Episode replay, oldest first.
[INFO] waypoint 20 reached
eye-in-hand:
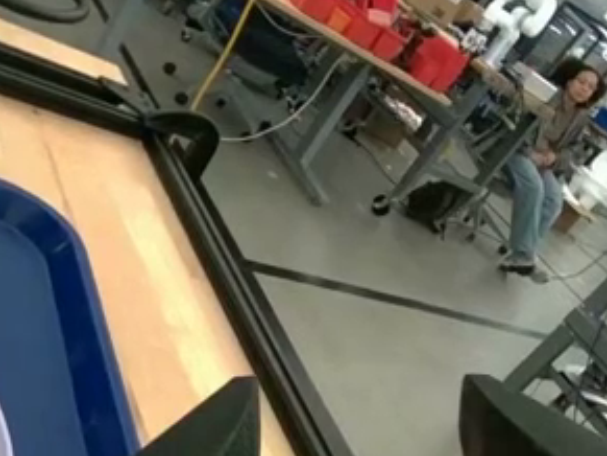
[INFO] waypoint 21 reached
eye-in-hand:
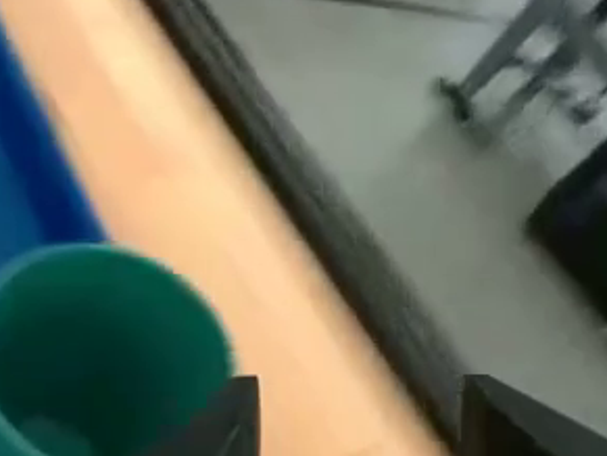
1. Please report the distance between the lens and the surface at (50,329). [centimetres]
approximately 22cm
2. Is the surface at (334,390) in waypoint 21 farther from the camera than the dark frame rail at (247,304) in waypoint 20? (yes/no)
no
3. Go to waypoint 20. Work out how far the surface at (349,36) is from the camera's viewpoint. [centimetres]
approximately 298cm
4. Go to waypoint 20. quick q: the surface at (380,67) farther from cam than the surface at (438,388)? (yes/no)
yes
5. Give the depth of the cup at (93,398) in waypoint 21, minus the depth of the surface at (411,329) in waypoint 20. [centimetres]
-265cm
